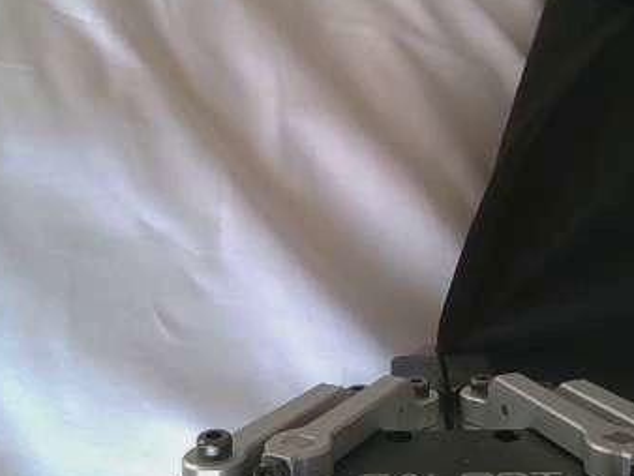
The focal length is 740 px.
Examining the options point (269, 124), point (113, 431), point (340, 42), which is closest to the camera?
point (113, 431)

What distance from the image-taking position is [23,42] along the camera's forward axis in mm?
301

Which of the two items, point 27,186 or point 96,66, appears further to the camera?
point 96,66

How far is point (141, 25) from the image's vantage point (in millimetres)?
327

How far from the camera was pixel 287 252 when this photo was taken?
26.7 cm

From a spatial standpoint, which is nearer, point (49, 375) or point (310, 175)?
point (49, 375)

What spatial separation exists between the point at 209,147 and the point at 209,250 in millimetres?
48

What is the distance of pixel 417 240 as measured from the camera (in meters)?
0.286

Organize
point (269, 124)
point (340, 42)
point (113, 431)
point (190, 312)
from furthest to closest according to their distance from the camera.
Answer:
point (340, 42) > point (269, 124) > point (190, 312) > point (113, 431)

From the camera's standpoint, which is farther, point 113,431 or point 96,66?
point 96,66

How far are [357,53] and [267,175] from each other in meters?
0.103

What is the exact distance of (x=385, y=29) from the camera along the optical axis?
0.380 metres

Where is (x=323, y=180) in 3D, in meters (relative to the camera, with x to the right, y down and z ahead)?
(0.003, -0.023, 0.296)

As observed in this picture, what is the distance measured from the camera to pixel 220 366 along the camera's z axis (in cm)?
23.6

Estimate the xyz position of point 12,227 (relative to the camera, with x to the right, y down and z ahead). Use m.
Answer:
(-0.097, -0.004, 0.249)

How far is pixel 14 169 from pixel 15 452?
0.097m

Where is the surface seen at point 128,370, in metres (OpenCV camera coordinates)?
(-0.056, 0.039, 0.230)

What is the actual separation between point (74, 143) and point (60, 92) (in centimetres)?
2.6

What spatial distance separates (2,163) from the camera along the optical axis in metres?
0.262

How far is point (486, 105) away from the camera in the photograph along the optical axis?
361mm

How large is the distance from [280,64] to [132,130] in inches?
3.26

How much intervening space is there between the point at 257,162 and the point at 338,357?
90 millimetres

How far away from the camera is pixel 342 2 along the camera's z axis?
38.9 centimetres
